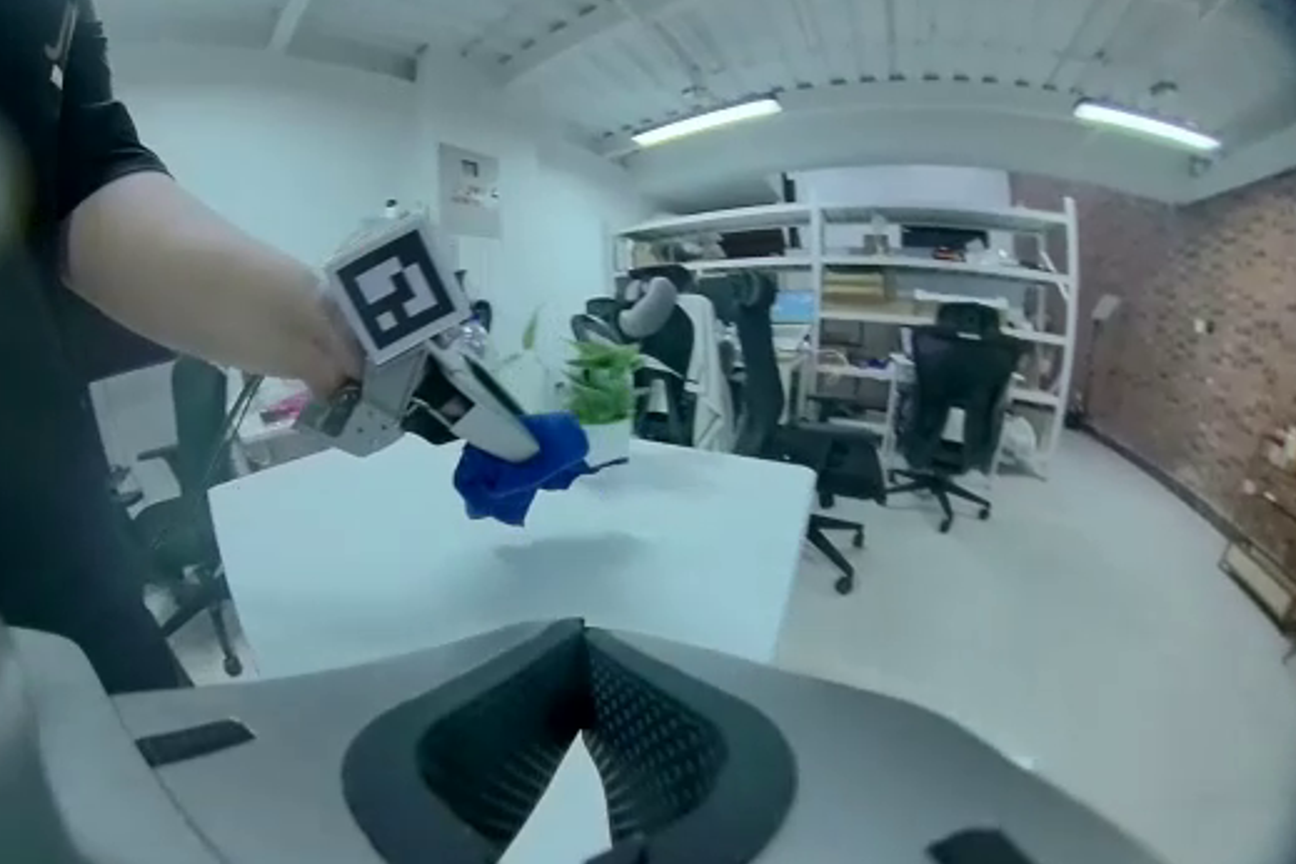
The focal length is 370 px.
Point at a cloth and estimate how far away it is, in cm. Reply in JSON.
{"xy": [495, 488], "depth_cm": 28.5}
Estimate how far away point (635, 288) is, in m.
1.640
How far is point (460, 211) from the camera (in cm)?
213.3
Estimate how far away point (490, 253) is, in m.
2.396
